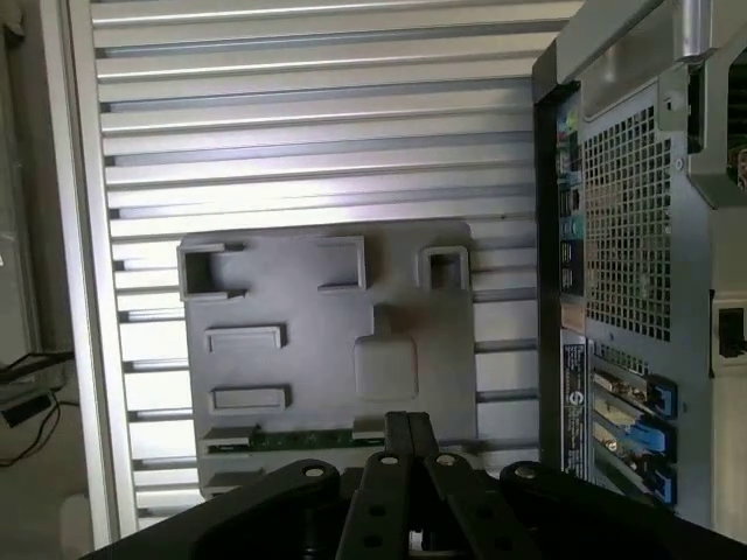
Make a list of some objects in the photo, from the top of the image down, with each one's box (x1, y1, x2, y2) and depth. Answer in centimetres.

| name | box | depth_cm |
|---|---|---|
| metal computer case | [533, 0, 747, 539] | 20.7 |
| gray plastic tray | [179, 220, 476, 495] | 34.7 |
| black cable | [0, 393, 79, 468] | 120.6 |

